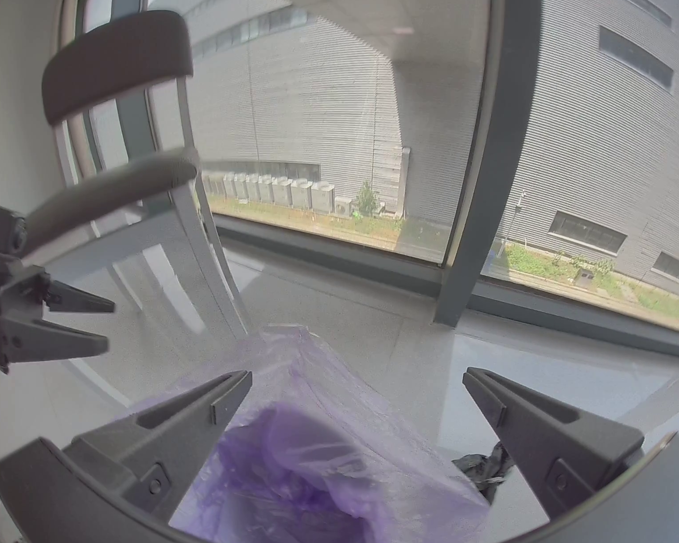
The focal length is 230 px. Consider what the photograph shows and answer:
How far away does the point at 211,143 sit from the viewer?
0.776 m

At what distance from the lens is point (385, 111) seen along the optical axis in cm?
48.1

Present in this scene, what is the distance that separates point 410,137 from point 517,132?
27.8 cm

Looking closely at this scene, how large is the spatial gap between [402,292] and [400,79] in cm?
56.7

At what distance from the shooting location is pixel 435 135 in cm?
46.4

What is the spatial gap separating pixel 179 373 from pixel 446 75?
0.928 meters

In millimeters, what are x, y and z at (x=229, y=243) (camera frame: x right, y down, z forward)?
(-462, -113, 910)

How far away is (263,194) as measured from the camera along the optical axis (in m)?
0.813

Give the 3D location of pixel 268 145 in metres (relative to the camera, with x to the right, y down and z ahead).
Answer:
(-0.238, -0.407, 0.679)

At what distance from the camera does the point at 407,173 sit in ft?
1.811

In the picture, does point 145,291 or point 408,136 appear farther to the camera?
point 145,291

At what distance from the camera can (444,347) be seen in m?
0.516

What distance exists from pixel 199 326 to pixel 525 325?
0.928m

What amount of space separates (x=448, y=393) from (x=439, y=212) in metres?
0.447

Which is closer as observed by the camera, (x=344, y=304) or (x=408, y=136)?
(x=408, y=136)

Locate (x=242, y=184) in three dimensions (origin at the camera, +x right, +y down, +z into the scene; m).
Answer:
(-0.386, -0.334, 0.834)

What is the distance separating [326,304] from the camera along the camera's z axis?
2.117 feet

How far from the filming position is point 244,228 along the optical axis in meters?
0.880

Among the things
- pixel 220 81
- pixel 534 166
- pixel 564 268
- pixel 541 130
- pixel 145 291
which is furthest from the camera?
pixel 145 291

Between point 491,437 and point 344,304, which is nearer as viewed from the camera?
point 491,437

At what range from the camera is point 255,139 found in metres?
0.687

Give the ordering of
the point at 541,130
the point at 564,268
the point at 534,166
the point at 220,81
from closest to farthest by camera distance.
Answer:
the point at 541,130 < the point at 534,166 < the point at 564,268 < the point at 220,81

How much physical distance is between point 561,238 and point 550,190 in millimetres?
141
